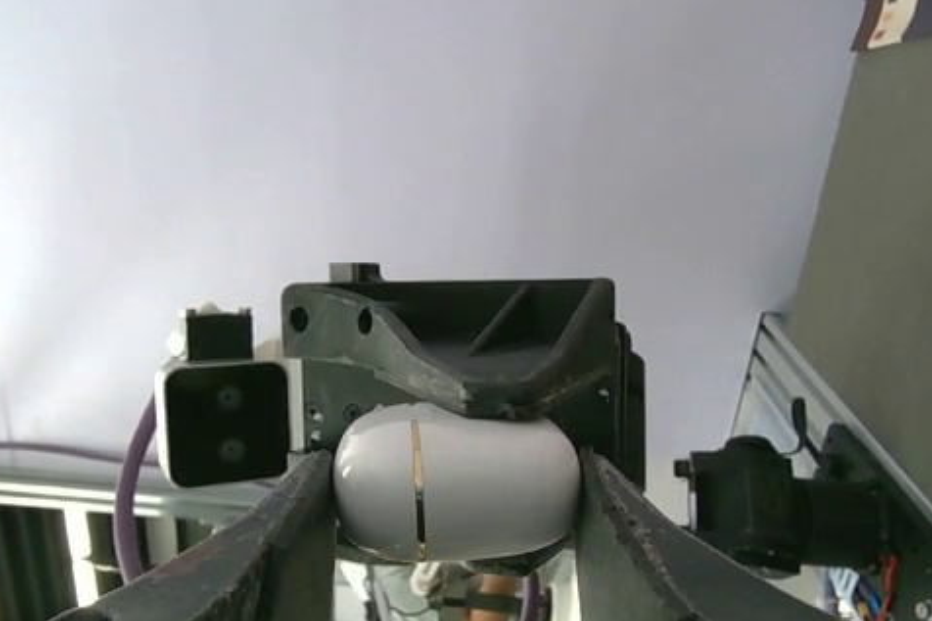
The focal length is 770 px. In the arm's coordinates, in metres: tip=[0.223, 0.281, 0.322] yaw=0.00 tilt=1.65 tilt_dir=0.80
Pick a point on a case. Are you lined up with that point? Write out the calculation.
Case: at (455, 480)
Going straight down, the gripper lands: right of the image
Offset right in the image ≈ 0.003 m
Offset up in the image ≈ -0.020 m
Image right, in the arm's axes = (cos(yaw), sin(yaw)) = (cos(0.00), sin(0.00)) = (1.000, 0.000)
Image up, in the arm's axes = (-sin(yaw), cos(yaw)) = (0.000, 1.000)
Move = offset right · image right + offset up · image up = 0.003 · (1.000, 0.000) + (-0.020) · (0.000, 1.000) = (0.003, -0.020) m
Goal = tip + move = (0.223, 0.281) + (0.003, -0.020) = (0.226, 0.261) m
Distance to move = √(0.003² + (-0.020)²) = 0.02022 m
Lined up (within 0.02 m)? 0.02022 ≥ 0.02, so no
